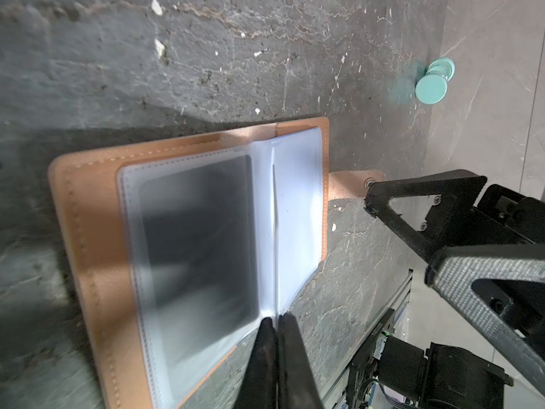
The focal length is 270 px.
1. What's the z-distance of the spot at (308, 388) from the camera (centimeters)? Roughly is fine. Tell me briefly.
From where the picture was taken, the spot at (308, 388) is about 7 centimeters away.
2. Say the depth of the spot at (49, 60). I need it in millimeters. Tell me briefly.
Along the camera's viewing axis, the spot at (49, 60) is 71 millimeters out.
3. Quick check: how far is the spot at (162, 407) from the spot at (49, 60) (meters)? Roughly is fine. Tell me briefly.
The spot at (162, 407) and the spot at (49, 60) sit about 0.12 meters from each other.
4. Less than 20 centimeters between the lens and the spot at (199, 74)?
Yes
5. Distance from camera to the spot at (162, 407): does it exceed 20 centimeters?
No
